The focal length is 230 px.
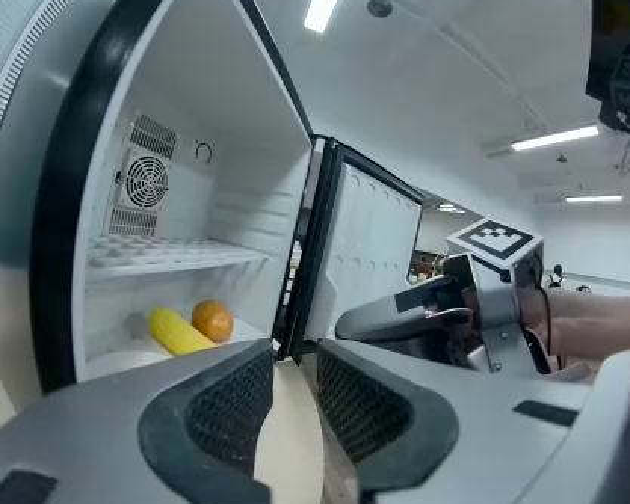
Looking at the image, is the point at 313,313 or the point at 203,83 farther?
the point at 313,313

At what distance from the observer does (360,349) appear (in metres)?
0.10

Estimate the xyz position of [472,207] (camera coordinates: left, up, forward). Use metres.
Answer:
(-2.831, 0.733, 3.669)

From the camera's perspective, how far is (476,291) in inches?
5.61

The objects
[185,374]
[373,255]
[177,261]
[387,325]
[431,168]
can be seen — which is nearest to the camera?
[185,374]

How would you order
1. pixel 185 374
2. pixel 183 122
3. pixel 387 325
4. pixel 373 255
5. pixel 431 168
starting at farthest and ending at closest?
pixel 431 168
pixel 373 255
pixel 183 122
pixel 387 325
pixel 185 374

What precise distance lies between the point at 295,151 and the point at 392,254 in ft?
1.21

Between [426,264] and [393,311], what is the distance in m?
3.20

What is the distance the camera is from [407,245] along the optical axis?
2.091 feet

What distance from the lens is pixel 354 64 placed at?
2526 millimetres

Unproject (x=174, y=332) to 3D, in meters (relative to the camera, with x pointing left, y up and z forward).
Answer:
(0.202, -0.124, 0.293)

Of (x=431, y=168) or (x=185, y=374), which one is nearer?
(x=185, y=374)

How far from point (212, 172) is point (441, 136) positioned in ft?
12.90

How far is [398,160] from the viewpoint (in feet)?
10.02

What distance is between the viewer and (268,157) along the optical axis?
42.1 centimetres

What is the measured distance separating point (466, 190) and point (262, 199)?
4267mm

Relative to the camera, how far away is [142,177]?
26.8cm

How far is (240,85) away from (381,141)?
3.18m

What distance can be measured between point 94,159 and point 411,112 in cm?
384.5

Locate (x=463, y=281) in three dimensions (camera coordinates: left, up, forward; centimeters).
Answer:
(-11.6, -2.5, 16.6)

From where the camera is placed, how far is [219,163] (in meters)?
0.43

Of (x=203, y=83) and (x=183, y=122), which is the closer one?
(x=203, y=83)

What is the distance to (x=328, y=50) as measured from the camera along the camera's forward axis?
7.773 ft
